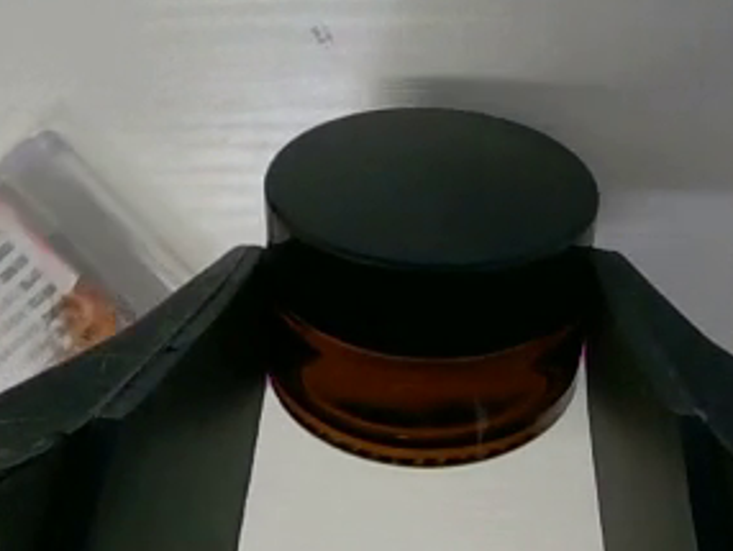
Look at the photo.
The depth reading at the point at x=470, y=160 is 5.7 inches.
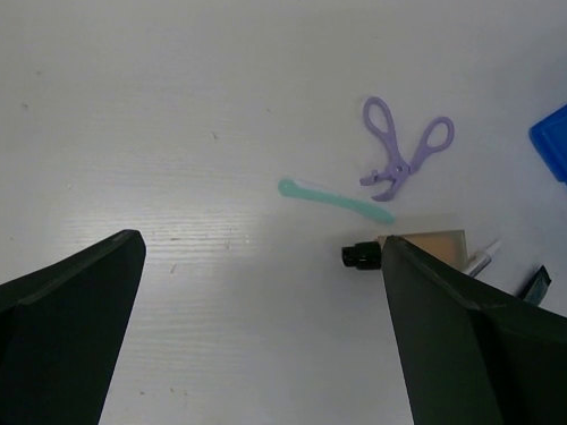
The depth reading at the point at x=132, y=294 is 5.7 inches.
